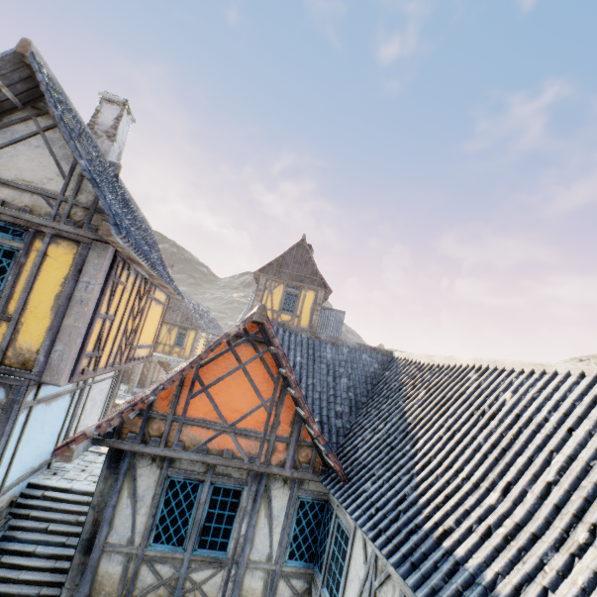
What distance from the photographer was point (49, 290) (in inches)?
254

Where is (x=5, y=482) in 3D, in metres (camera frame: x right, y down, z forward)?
(-5.82, 3.67, 6.30)

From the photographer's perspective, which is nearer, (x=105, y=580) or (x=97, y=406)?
(x=105, y=580)

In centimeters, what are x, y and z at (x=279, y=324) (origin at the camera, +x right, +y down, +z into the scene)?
(-54, 76, 914)

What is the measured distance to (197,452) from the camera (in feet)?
19.6

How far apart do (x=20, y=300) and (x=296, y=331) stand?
6.26m

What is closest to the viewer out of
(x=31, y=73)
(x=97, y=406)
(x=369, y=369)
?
(x=31, y=73)

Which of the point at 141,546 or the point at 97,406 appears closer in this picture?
the point at 141,546

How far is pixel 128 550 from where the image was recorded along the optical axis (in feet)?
19.5

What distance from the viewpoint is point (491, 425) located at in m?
4.82

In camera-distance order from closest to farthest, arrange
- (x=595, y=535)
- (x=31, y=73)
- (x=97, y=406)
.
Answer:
1. (x=595, y=535)
2. (x=31, y=73)
3. (x=97, y=406)

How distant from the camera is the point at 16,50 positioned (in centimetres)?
576

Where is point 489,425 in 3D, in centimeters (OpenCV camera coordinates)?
(297, 198, 493)

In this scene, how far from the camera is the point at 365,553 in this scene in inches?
199

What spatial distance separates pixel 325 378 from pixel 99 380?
282 inches

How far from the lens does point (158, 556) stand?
6.06 meters

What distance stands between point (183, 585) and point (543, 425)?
6.95 meters

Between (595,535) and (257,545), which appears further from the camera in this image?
(257,545)

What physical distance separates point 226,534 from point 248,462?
168 cm

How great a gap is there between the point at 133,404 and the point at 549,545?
564 centimetres

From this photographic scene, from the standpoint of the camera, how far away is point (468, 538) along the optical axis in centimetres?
363

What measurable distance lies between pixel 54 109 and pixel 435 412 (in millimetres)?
9109

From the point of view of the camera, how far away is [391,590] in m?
4.33
